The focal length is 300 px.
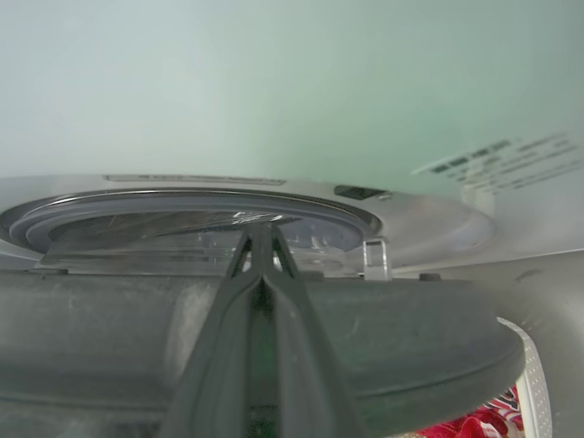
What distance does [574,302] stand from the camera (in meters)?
0.461

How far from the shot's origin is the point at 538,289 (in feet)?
1.614

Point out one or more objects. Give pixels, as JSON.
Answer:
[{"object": "machine", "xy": [235, 92]}]

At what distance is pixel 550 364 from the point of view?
47.1cm

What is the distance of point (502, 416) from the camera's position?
1.393 ft

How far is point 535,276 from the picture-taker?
1.617 ft

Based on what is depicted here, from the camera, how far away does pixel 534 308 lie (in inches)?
19.44
